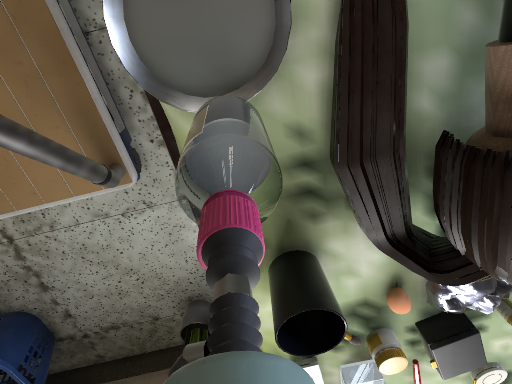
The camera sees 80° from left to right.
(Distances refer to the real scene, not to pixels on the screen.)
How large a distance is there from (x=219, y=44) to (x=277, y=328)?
0.356 m

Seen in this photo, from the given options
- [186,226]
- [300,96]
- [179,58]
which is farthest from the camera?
[186,226]

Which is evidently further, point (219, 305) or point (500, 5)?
point (500, 5)

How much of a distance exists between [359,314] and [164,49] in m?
0.553

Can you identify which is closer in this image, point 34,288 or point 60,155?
point 60,155

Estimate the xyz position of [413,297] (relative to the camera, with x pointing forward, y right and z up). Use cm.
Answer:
(57.6, 29.8, -20.0)

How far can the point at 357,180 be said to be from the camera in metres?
0.390

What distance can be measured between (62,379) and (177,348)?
59.5cm

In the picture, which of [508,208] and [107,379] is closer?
[508,208]

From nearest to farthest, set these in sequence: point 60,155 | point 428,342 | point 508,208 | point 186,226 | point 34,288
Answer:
point 508,208
point 428,342
point 60,155
point 186,226
point 34,288

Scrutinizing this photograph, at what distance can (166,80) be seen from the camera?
353mm

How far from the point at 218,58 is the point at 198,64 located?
2.4 cm

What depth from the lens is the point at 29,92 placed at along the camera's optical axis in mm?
796

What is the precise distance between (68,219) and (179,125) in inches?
38.74

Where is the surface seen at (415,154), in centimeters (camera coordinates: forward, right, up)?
(43.1, 22.6, 5.3)

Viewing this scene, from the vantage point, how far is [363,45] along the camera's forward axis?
0.331 m

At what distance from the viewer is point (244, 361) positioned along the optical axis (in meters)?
0.063

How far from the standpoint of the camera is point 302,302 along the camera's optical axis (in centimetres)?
39.8

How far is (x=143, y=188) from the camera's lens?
1.111 metres

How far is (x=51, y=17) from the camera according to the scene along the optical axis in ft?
2.370

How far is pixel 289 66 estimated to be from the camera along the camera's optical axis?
1.176 feet

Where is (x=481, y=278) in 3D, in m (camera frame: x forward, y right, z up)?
(0.364, 0.270, -0.103)

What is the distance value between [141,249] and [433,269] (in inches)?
43.25
